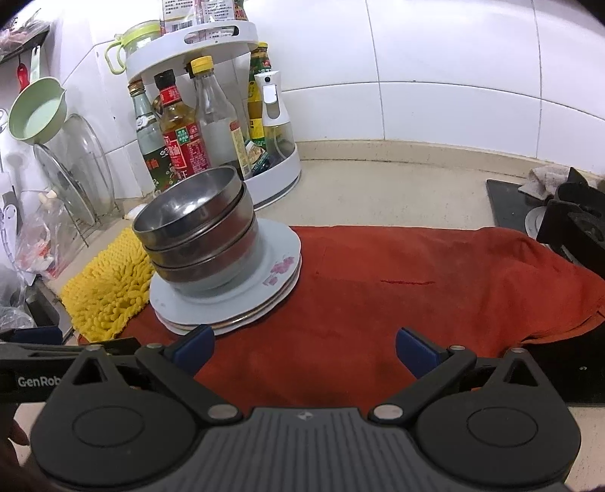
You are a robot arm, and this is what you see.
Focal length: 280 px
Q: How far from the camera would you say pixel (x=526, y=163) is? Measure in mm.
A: It's 402 mm away.
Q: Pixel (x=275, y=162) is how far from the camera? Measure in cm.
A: Pixel (x=275, y=162) sits about 48.6 cm away.
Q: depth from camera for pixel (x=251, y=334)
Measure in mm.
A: 249 mm.
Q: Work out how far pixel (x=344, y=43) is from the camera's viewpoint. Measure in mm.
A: 427 mm or so.
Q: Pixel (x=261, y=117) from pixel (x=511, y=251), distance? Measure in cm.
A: Estimated: 45.0 cm.
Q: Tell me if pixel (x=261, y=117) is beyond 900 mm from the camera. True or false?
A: False.
